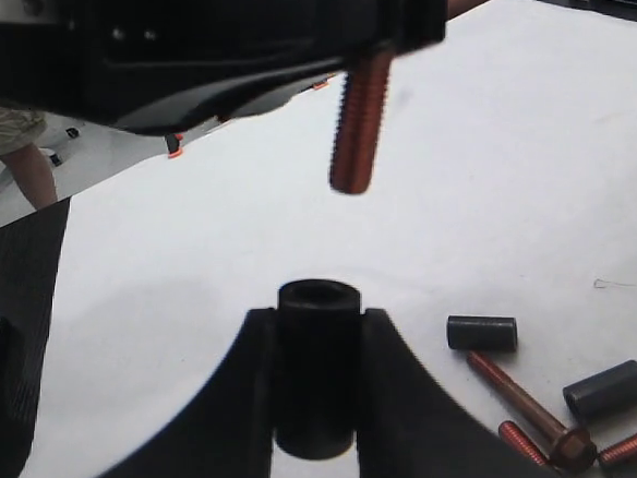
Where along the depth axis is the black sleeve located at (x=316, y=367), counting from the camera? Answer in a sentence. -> Seen from the camera, the black sleeve located at (x=316, y=367) lies at a depth of 107 mm.
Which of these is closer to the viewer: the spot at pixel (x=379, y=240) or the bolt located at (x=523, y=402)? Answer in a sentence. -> Of the two, the spot at pixel (x=379, y=240) and the bolt located at (x=523, y=402), the one nearest the camera is the bolt located at (x=523, y=402).
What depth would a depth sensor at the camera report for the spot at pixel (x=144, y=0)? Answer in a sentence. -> The depth of the spot at pixel (x=144, y=0) is 93 mm.
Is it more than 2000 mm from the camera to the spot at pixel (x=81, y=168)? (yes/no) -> yes
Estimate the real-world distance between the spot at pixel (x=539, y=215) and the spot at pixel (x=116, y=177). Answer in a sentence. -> The real-world distance between the spot at pixel (x=539, y=215) and the spot at pixel (x=116, y=177) is approximately 488 mm.
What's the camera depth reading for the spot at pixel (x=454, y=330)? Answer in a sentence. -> The camera's distance to the spot at pixel (x=454, y=330) comes out to 291 mm.
